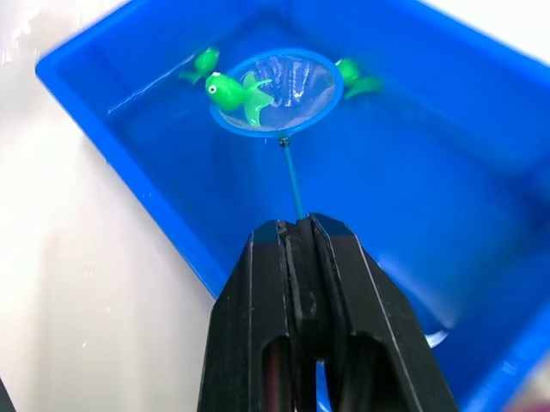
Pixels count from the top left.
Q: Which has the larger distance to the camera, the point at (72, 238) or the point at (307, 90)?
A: point at (72, 238)
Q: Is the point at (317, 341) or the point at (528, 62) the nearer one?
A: point at (317, 341)
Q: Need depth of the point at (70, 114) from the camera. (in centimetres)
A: 19.1
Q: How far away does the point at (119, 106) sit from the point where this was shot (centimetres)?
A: 25.3
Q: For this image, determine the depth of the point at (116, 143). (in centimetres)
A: 17.6
